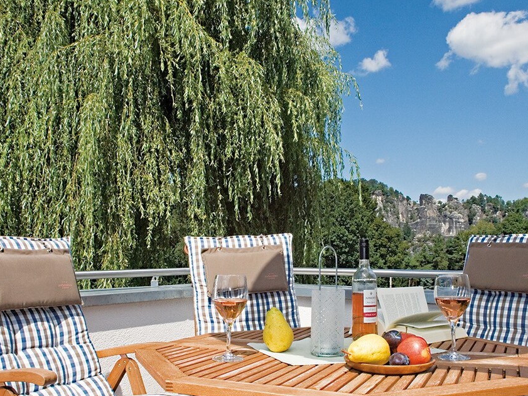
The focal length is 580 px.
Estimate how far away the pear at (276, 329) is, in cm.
163.5
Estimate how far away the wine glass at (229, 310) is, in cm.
159.4
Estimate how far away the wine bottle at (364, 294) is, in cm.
162.9
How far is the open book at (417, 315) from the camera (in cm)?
181.7
